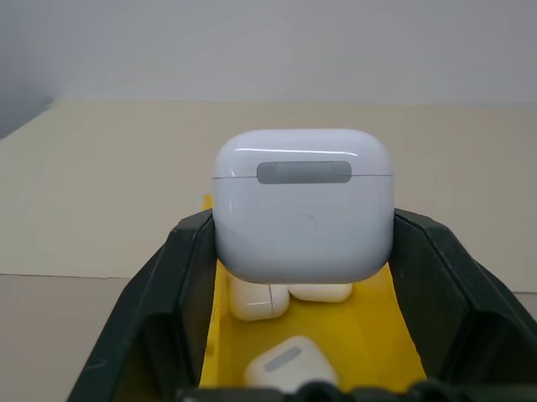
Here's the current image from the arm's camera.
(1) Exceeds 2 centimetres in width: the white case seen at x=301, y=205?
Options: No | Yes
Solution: Yes
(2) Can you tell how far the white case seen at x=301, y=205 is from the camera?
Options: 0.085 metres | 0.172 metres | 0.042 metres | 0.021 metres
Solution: 0.085 metres
